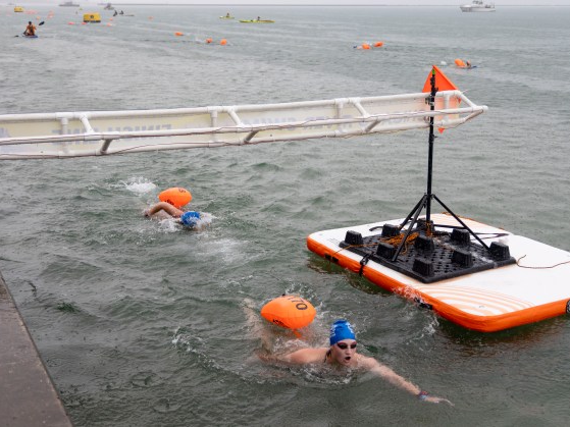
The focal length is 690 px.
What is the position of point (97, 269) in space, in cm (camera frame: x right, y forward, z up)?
(-347, 1265, -104)

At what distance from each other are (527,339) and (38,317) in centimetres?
739

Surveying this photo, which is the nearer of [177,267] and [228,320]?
[228,320]

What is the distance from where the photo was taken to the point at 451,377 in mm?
9105

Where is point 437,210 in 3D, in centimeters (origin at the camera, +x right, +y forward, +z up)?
(383, 1719, 8)

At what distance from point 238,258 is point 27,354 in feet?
19.2

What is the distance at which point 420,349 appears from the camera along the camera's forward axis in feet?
32.0

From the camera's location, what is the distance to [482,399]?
8685mm

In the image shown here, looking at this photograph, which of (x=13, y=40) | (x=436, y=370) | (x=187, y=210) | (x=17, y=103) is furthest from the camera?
(x=13, y=40)

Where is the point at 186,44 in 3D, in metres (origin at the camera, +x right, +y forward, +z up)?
(-11.18, 77.38, 19.13)

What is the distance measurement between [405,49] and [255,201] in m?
60.4

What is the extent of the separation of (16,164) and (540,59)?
52.0 metres

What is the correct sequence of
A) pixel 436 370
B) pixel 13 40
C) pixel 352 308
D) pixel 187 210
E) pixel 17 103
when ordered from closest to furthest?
pixel 436 370, pixel 352 308, pixel 187 210, pixel 17 103, pixel 13 40

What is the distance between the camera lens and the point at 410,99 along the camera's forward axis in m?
10.9

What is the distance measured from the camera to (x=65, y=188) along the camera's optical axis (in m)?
18.4

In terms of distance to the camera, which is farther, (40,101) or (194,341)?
(40,101)

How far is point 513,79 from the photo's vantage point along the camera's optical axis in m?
46.0

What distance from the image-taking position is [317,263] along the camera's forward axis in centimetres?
1278

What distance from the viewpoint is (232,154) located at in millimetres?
23928

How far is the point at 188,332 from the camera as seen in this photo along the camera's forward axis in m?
10.3

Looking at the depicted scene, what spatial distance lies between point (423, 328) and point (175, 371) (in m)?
3.67

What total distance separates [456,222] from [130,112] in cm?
748

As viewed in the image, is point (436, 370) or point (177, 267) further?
point (177, 267)
